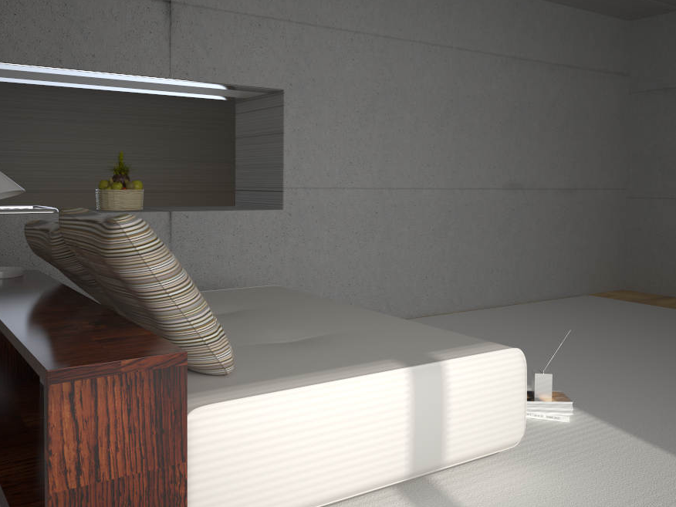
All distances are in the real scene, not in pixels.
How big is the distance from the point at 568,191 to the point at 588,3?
78.5 inches

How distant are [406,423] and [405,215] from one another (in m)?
3.67

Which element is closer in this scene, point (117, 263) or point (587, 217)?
point (117, 263)

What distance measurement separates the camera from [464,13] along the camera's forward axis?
6344mm

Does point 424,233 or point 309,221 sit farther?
point 424,233

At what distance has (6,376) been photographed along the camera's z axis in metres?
3.84

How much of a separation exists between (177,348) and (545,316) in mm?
5009

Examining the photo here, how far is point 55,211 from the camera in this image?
15.0 feet

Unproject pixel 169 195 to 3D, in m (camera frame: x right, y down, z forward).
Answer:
(-2.26, -0.78, 9.10)

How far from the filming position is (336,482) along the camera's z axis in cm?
247

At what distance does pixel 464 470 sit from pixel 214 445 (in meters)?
1.28

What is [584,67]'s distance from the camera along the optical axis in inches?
292

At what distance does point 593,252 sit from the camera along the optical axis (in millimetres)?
7755

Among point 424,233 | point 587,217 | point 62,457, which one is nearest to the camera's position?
point 62,457

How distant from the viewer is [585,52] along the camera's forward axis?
24.3 feet

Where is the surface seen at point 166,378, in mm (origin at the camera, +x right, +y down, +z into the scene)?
(-509, 370, 2042)

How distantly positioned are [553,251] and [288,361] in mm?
5288

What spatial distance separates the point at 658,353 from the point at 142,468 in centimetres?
424

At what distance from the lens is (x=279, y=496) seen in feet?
7.69

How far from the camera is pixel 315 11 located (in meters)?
5.42

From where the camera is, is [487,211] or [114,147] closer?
[487,211]

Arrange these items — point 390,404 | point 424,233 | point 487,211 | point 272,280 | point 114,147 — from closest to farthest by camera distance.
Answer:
1. point 390,404
2. point 272,280
3. point 424,233
4. point 487,211
5. point 114,147

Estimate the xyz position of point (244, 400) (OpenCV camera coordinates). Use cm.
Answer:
(-31, 48, 226)
